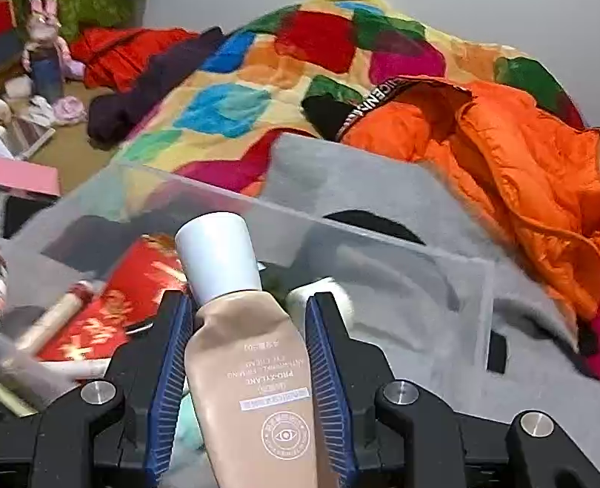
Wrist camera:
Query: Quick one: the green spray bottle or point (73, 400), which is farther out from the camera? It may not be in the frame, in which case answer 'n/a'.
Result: n/a
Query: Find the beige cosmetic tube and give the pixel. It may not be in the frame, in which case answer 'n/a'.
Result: (267, 406)
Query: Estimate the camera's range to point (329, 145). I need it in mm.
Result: 445 mm
